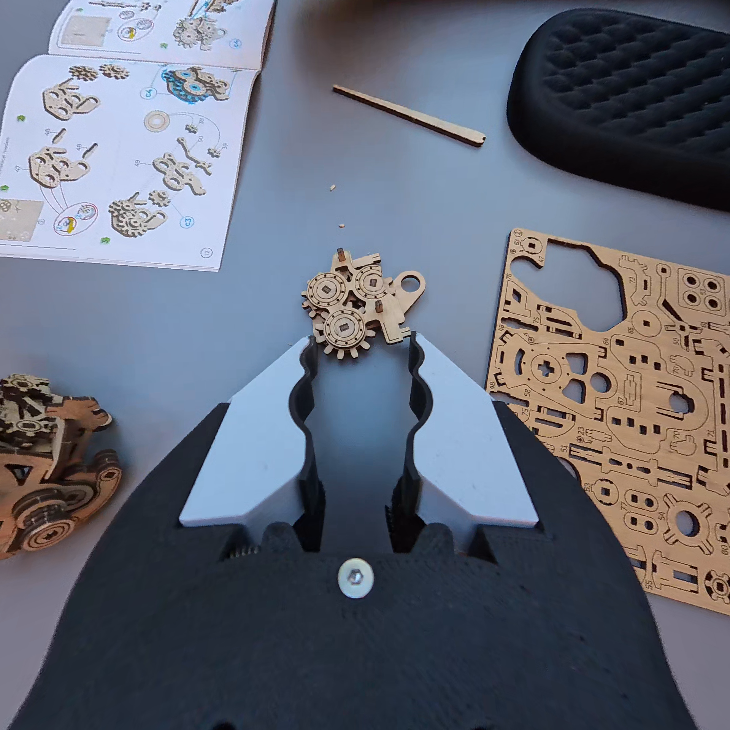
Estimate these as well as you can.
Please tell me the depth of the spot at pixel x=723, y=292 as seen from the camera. About 16.7 cm
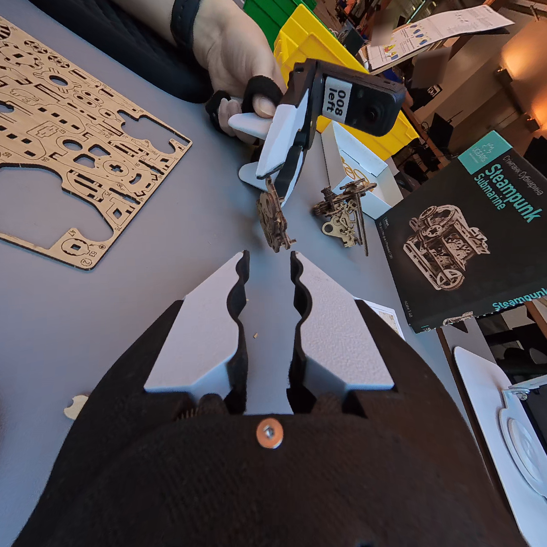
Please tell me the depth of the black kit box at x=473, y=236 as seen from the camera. About 25.6 cm
